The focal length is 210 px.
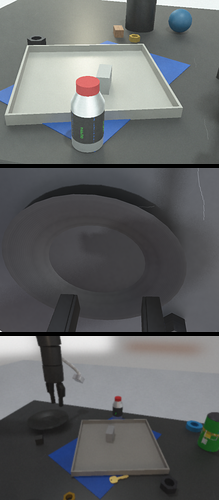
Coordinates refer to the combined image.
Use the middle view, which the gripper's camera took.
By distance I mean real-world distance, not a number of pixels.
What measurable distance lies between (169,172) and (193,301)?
0.164 meters

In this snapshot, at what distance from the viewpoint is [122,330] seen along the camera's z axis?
12.38 inches

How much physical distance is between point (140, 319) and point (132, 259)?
0.401ft

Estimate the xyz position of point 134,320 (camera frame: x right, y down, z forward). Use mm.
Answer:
(35, 98, 292)

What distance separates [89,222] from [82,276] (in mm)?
75

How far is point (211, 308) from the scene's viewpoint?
0.832 feet

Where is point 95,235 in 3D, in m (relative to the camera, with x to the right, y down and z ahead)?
(-0.012, -0.013, 0.188)

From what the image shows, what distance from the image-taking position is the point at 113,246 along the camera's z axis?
0.195 m

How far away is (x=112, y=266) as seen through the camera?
0.213m

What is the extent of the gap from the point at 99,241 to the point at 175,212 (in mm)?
70

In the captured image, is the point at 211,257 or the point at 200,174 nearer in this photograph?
the point at 200,174

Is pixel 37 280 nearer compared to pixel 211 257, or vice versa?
pixel 211 257

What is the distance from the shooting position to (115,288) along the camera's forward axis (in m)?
0.239

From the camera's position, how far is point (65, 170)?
15.4cm

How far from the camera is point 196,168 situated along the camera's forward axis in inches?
5.61

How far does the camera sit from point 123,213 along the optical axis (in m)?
0.157

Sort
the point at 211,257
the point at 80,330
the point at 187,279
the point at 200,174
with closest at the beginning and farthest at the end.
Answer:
1. the point at 200,174
2. the point at 211,257
3. the point at 187,279
4. the point at 80,330
